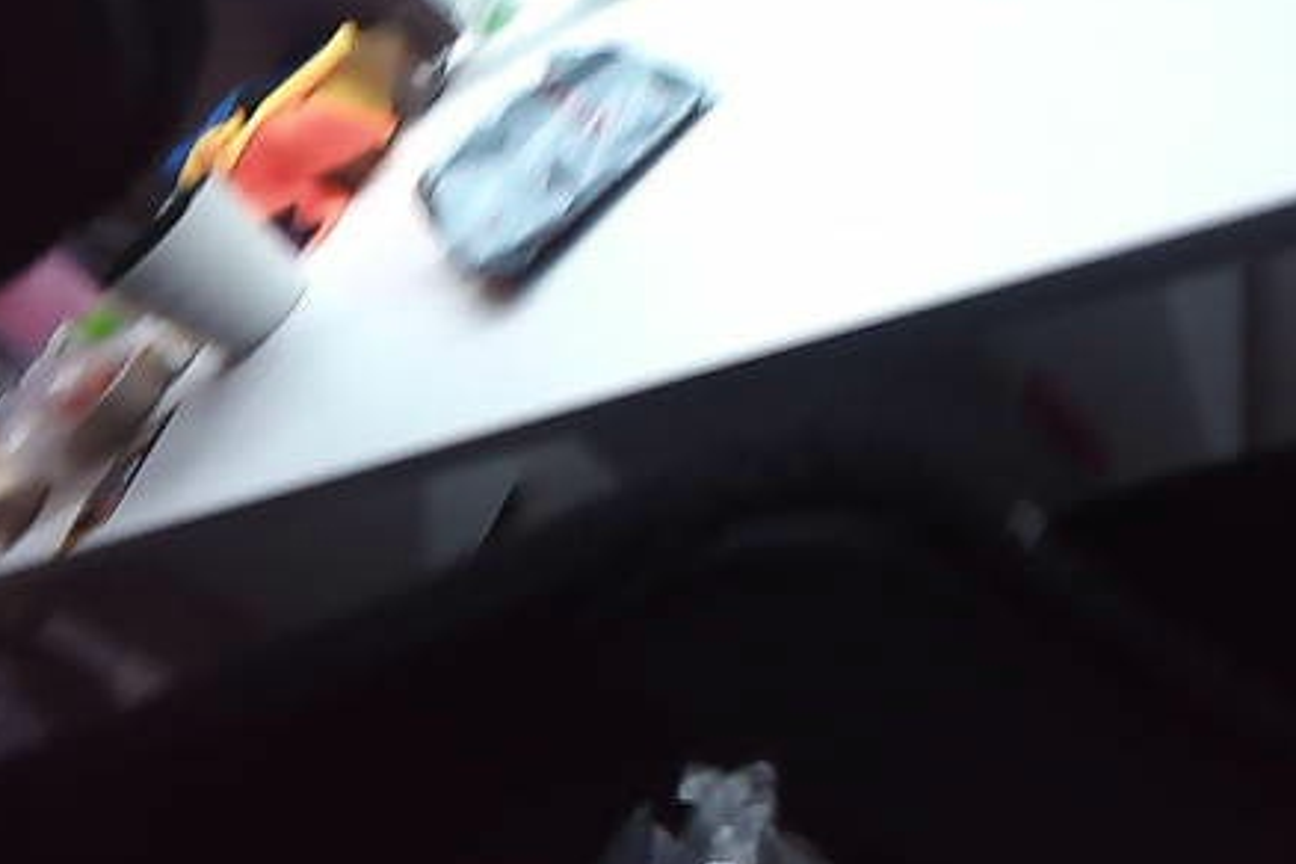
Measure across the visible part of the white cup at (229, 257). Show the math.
Actual span ~ 13.4 cm
Endpoints: (180, 326), (256, 220)
Apparent span = sqrt((256 - 180)**2 + (326 - 220)**2) = 130 px
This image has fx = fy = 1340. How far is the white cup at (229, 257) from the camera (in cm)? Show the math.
Depth = focal length * actual span / apparent span = 1340 * 13.4 / 130 = 138.1 cm
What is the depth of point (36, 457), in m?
1.508
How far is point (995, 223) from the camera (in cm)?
60.8
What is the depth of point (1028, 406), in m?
1.118
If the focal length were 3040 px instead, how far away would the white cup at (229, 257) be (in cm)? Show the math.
Depth = focal length * actual span / apparent span = 3040 * 13.4 / 130 = 313.4 cm
